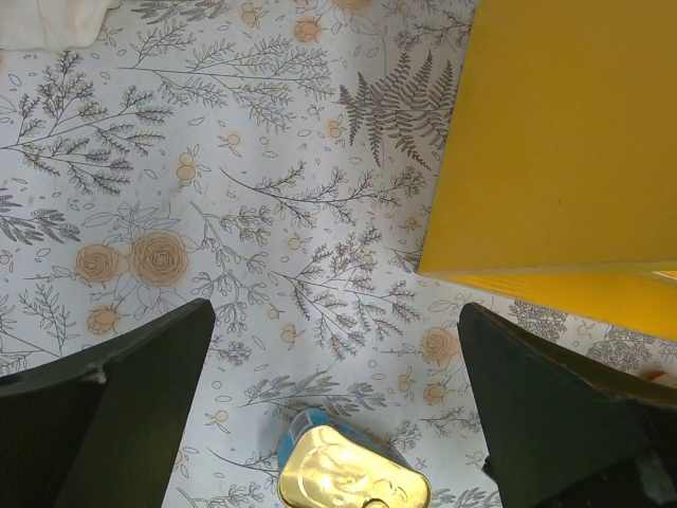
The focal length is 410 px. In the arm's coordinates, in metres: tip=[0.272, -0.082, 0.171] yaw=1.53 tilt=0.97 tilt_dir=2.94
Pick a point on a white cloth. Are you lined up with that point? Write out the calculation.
White cloth: pixel (55, 25)
Where the gripper would land if it went straight down: (286, 302)
Error right in the picture ≈ -0.155 m
Error up in the picture ≈ 0.181 m
Picture right, in the arm's axes = (cos(yaw), sin(yaw)) = (cos(1.53), sin(1.53)) = (0.041, 0.999)
Picture up, in the arm's axes = (-sin(yaw), cos(yaw)) = (-0.999, 0.041)
Move = error right × picture right + error up × picture up = -0.155 × (0.041, 0.999) + 0.181 × (-0.999, 0.041) = (-0.187, -0.147) m
Target = tip + move = (0.272, -0.082) + (-0.187, -0.147) = (0.085, -0.229) m
Length of the move = √((-0.187)² + (-0.147)²) = 0.238 m
Lined up (within 0.02 m)? 0.238 ≥ 0.02, so no
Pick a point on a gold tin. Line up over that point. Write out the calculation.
Gold tin: pixel (330, 471)
Where the gripper would land if it went straight down: (286, 302)
Error right in the picture ≈ 0.023 m
Error up in the picture ≈ -0.105 m
Picture right, in the arm's axes = (cos(yaw), sin(yaw)) = (cos(1.53), sin(1.53)) = (0.041, 0.999)
Picture up, in the arm's axes = (-sin(yaw), cos(yaw)) = (-0.999, 0.041)
Move = error right × picture right + error up × picture up = 0.023 × (0.041, 0.999) + (-0.105) × (-0.999, 0.041) = (0.106, 0.019) m
Target = tip + move = (0.272, -0.082) + (0.106, 0.019) = (0.378, -0.063) m
Length of the move = √(0.106² + 0.019²) = 0.108 m
Lined up before moving (within 0.02 m)? 0.108 ≥ 0.02, so no
